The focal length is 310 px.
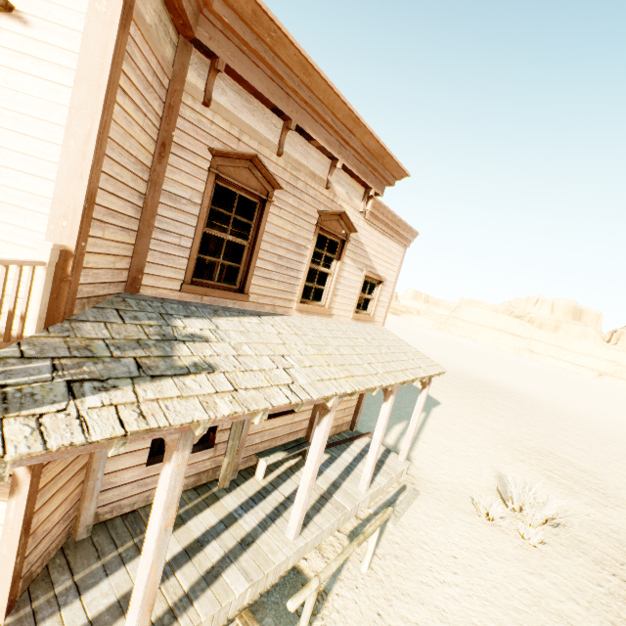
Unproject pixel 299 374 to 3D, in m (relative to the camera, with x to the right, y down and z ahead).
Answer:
(-0.19, 0.86, 4.41)

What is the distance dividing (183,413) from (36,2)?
3732mm

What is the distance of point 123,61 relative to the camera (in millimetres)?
2955

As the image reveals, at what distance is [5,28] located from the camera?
2678 millimetres

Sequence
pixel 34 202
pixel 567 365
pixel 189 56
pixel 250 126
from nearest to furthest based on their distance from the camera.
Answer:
pixel 34 202 < pixel 189 56 < pixel 250 126 < pixel 567 365

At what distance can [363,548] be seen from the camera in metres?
6.15

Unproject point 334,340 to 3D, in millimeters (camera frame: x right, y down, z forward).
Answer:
(438, 580, 6512)

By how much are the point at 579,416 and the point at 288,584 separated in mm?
30222

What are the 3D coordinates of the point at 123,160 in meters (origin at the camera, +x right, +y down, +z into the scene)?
(-2.03, -1.63, 3.36)

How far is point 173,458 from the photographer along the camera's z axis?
3.02 meters

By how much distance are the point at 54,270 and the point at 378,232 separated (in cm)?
710

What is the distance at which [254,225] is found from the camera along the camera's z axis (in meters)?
5.44

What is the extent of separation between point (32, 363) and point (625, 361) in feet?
348

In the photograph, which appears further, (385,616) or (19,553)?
(385,616)

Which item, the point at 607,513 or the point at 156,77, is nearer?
the point at 156,77

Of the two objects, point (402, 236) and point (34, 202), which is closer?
point (34, 202)

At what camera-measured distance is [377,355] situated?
6.98 meters

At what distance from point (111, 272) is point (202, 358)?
1.50 meters

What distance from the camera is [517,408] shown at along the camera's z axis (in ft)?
72.4

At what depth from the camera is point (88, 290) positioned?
335 centimetres

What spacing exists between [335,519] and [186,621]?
3075mm

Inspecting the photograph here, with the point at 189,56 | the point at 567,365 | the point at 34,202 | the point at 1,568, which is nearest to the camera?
the point at 34,202

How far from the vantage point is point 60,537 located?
4.13 m
